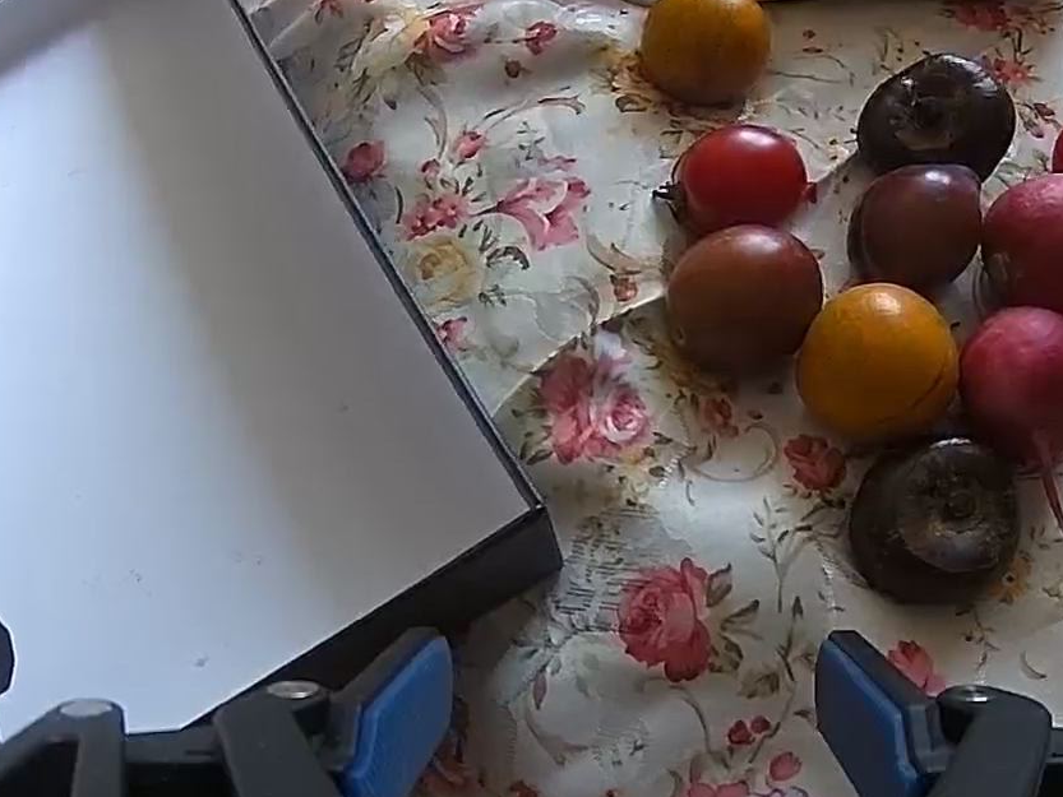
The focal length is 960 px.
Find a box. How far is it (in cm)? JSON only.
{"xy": [91, 365], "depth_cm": 24.8}
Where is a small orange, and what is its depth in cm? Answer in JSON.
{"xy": [707, 31], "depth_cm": 25.6}
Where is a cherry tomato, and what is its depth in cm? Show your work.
Position in the image: (743, 175)
Endpoints: (673, 185), (804, 167)
Apparent size = sqrt((804 - 673)**2 + (185 - 167)**2) = 132 px
Real size ~ 3.4 cm
Distance from the camera = focal length * real size / apparent size = 960 * 3.4 / 132 = 24.7 cm
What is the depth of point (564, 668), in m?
0.206
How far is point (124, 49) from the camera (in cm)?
30.8
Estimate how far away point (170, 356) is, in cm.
24.8
